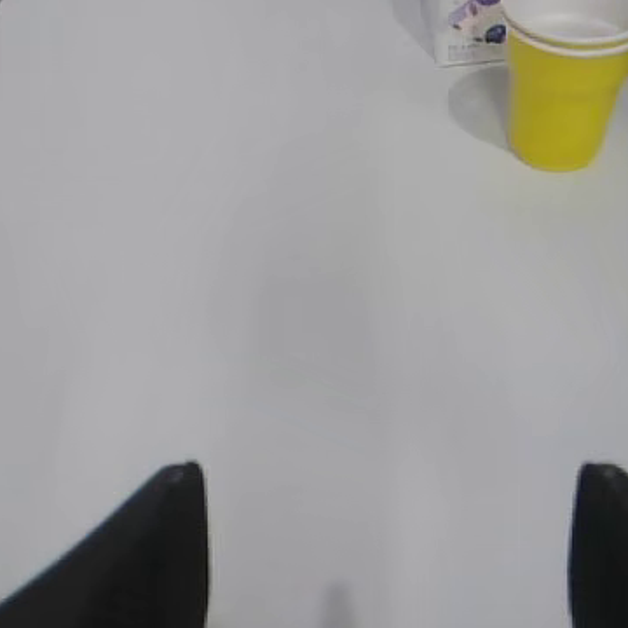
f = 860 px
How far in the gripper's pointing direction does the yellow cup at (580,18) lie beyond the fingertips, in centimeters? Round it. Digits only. 35
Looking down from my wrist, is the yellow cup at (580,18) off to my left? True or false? false
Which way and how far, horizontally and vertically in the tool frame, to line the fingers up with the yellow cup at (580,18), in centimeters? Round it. 10 right / 5 up
